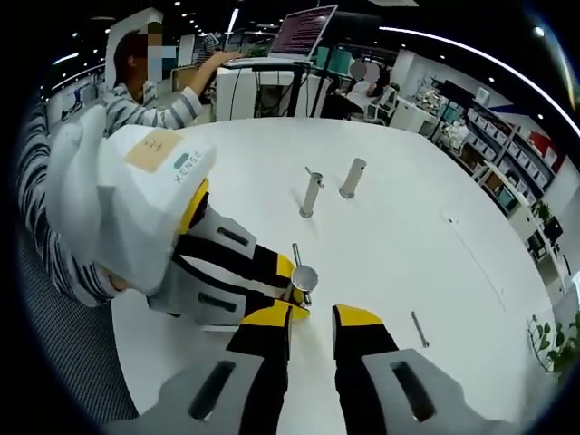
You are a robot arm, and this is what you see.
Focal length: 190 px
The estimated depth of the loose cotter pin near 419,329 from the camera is 0.167 m.
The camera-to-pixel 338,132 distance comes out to 0.489 m.
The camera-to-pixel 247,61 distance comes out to 0.386 m.
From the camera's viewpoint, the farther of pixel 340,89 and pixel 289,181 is pixel 340,89.
